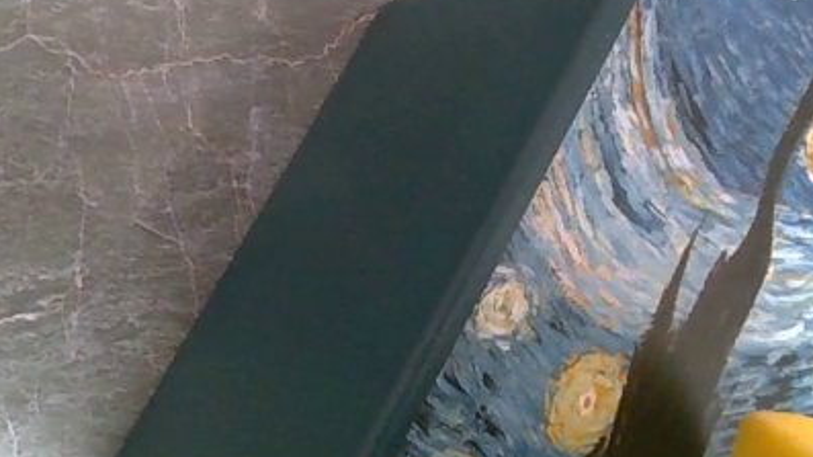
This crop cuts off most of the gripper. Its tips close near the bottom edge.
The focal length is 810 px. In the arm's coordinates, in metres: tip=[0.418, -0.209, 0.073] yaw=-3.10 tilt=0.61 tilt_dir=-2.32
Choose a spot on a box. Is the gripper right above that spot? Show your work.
Box: pixel (377, 275)
Spot straight below the gripper: (356, 449)
Error right in the image ≈ 0.003 m
Error up in the image ≈ 0.020 m
Image right, in the arm's axes = (cos(yaw), sin(yaw)) = (cos(-3.10), sin(-3.10)) = (-0.999, -0.042)
Image up, in the arm's axes = (-sin(yaw), cos(yaw)) = (0.042, -0.999)
Move = error right · image right + error up · image up = 0.003 · (-0.999, -0.042) + 0.020 · (0.042, -0.999) = (-0.002, -0.020) m
Target = tip + move = (0.418, -0.209) + (-0.002, -0.020) = (0.416, -0.229) m
Length of the move = √((-0.002)² + (-0.020)²) = 0.02010 m
Lined up (within 0.02 m)? 0.02010 ≥ 0.02, so no
